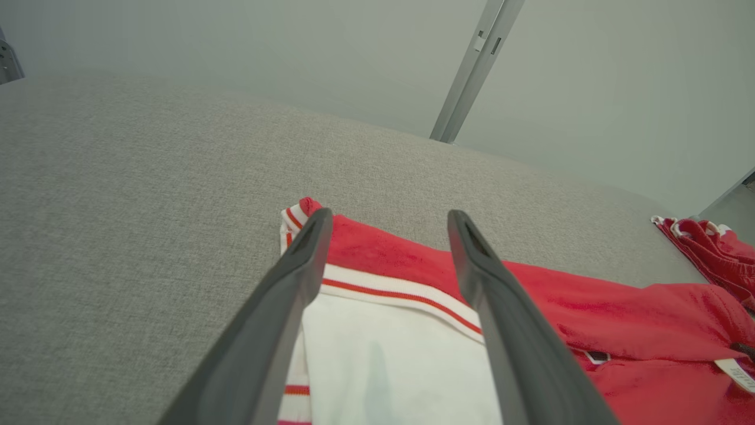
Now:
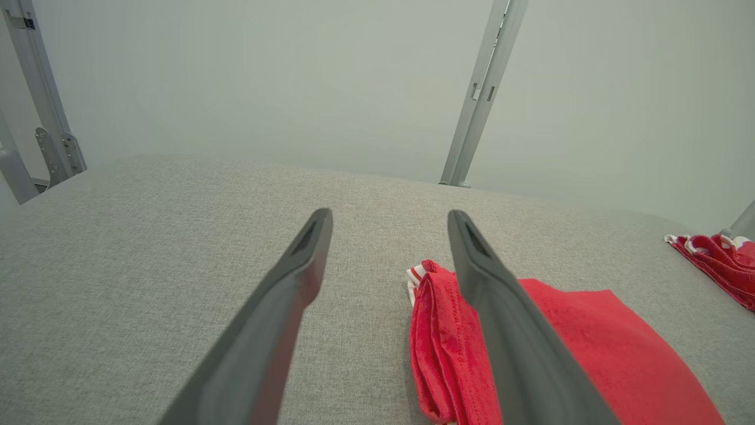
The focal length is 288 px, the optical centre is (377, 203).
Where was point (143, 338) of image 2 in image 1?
[59, 290]
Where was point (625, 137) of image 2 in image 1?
[622, 112]
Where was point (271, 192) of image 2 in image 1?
[239, 125]
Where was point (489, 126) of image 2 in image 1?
[489, 83]
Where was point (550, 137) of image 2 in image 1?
[548, 103]
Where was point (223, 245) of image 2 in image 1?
[173, 182]
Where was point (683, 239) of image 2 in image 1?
[670, 222]
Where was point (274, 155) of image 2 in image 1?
[249, 90]
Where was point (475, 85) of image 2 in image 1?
[481, 33]
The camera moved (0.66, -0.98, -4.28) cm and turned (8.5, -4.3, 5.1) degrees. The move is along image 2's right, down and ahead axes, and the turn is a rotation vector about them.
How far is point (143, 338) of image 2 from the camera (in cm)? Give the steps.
In image 1: (59, 290)
Lens distortion: too large to triangulate
Depth ≈ 19.1 cm
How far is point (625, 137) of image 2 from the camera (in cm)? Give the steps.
In image 1: (622, 112)
Lens distortion: too large to triangulate
Depth ≈ 74.6 cm
